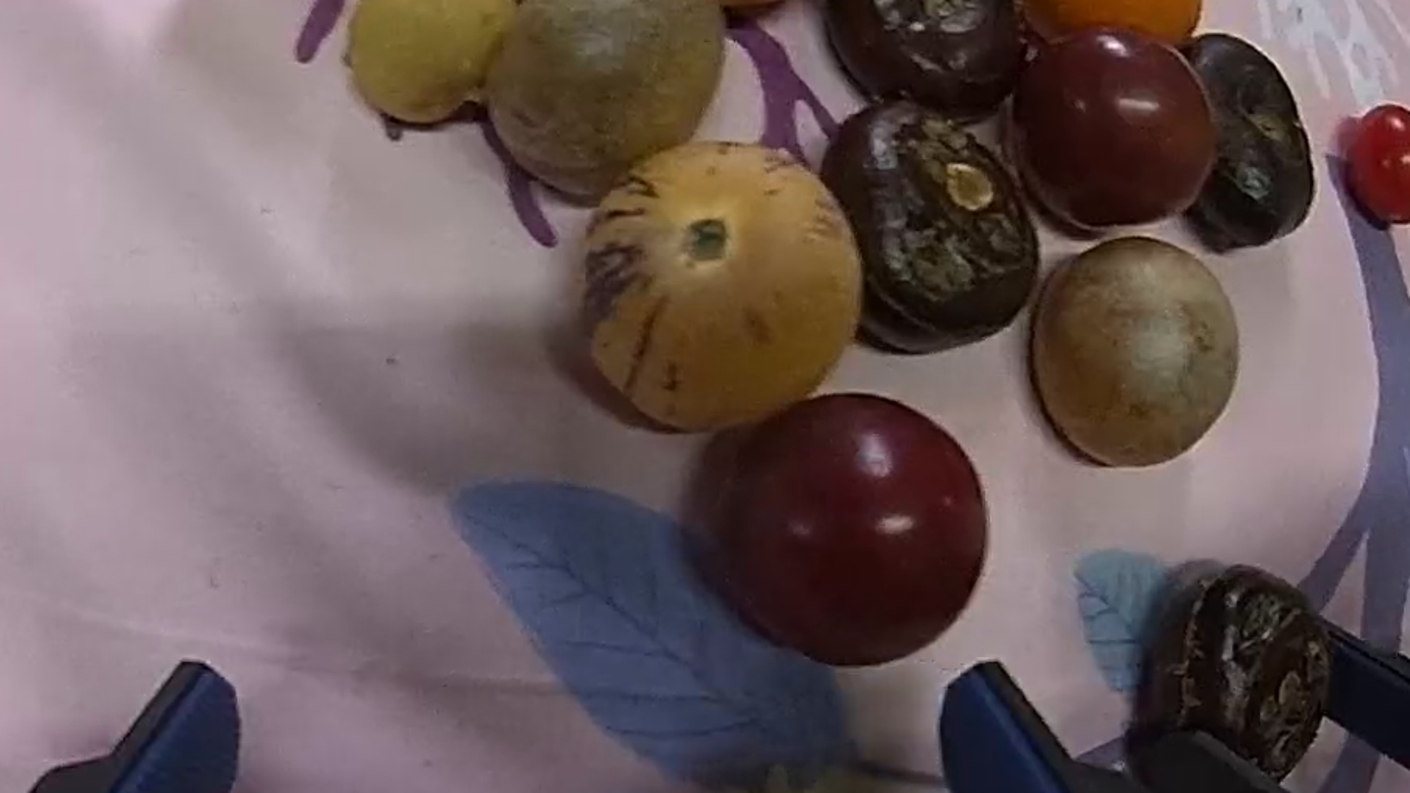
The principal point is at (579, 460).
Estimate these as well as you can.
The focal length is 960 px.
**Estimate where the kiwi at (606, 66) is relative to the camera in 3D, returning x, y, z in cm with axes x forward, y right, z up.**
(13.1, 0.3, 4.9)

